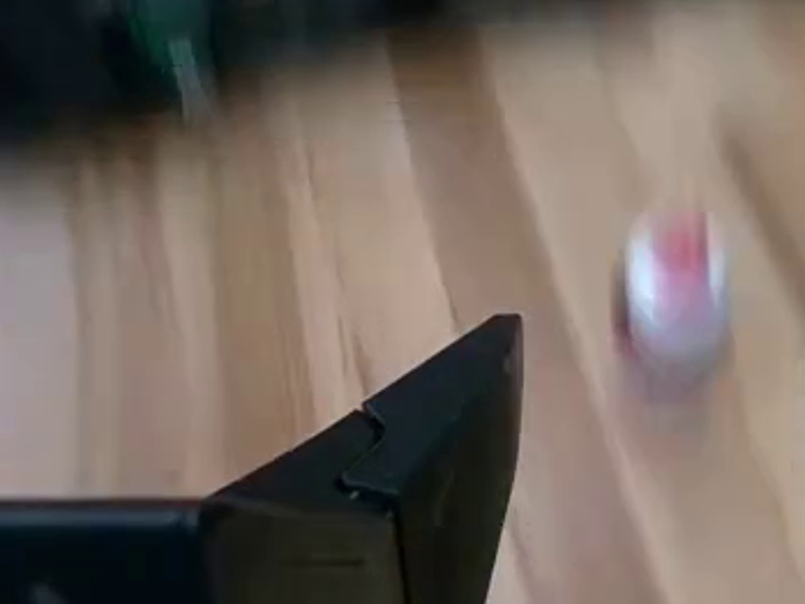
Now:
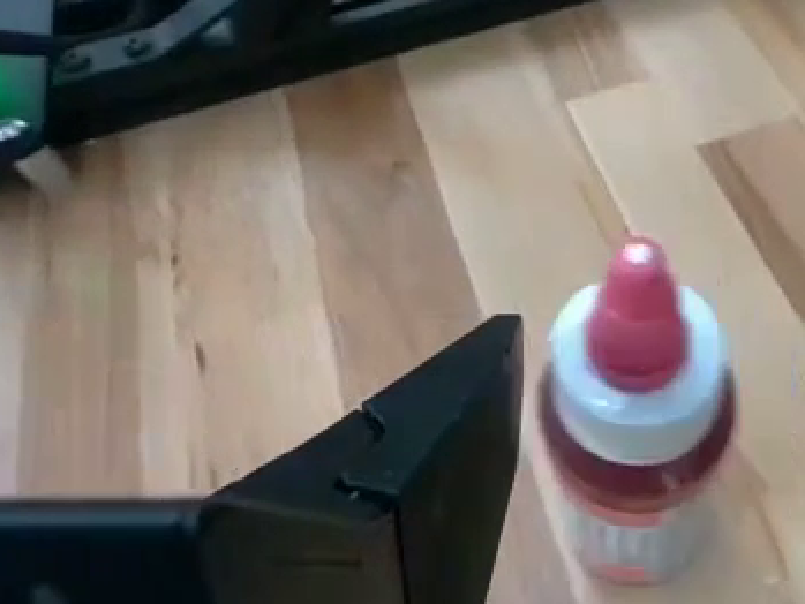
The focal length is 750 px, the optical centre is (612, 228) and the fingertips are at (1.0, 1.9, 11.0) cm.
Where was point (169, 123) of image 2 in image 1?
[296, 66]
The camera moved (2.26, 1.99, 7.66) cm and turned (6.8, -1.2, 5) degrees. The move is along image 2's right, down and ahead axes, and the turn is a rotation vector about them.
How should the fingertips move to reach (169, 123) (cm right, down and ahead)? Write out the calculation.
Same point in image 1: (296, 66)
Lens distortion: small
With the camera's turn undone = (296, 66) rotated by (-6.8, 1.2, -5) degrees = (310, 185)
Disparity in x = 310 - 169 = 141 px
Pixels from centre = 310 - 612 = -302 px
Depth = (focal length * move right - pixels from centre * move ahead) / disparity = (750 * 2.26 - (-302) * 7.66) / 141 = (1695 - (-2313.32)) / 141 = 4008.32 / 141 = 28.4 cm
Right of the camera ≈ -17.0 cm
Down from the camera ≈ -4.0 cm
From the fingertips = (right, down, depth) - fingertips = (-17.0, -4.0, 28.4) - (1.0, 1.9, 11.0) = (-18.0, -5.9, 17.4) cm
Between the fingers? no
